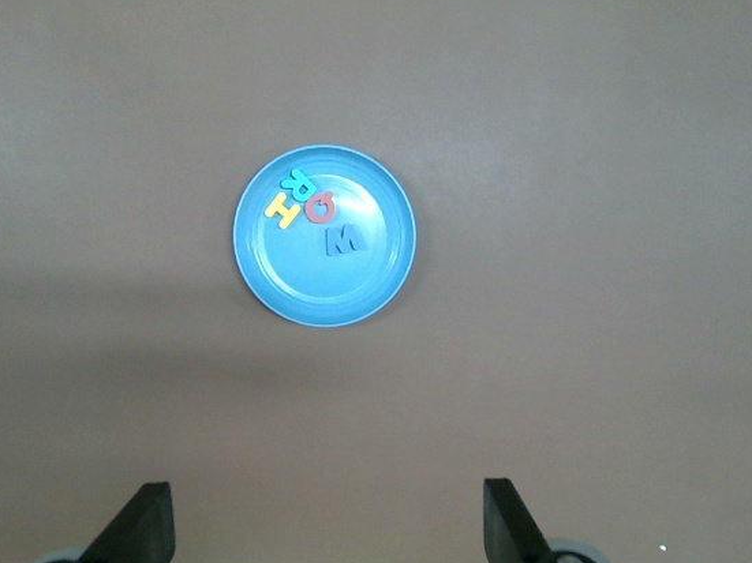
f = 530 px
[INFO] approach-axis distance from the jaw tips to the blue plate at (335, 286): 43.8 centimeters.
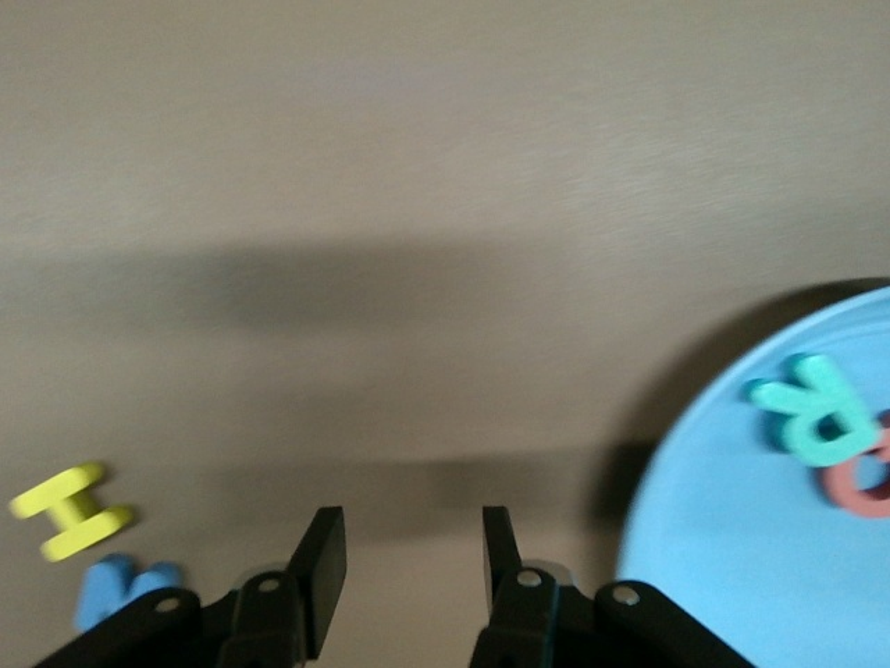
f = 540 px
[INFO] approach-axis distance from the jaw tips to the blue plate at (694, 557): 2.5 centimeters.
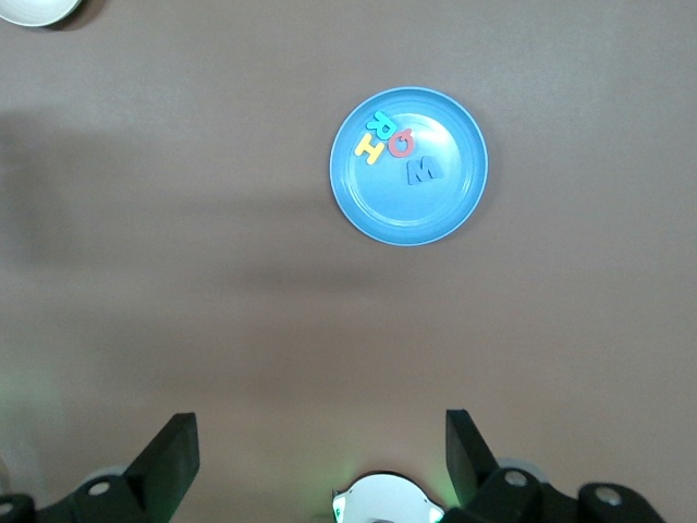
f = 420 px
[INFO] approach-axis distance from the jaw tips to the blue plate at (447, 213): 39.4 centimeters.
